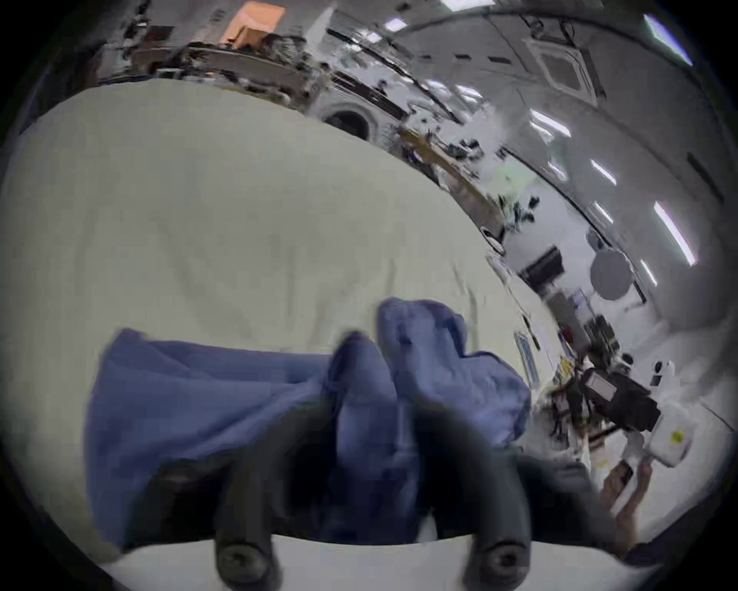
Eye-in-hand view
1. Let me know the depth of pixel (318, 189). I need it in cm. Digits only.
28.9
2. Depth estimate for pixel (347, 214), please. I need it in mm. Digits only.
295
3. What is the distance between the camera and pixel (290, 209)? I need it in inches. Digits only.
8.9
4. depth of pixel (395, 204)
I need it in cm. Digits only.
43.4
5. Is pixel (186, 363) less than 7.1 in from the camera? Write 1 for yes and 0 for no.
1
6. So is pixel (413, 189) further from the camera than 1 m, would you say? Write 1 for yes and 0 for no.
0
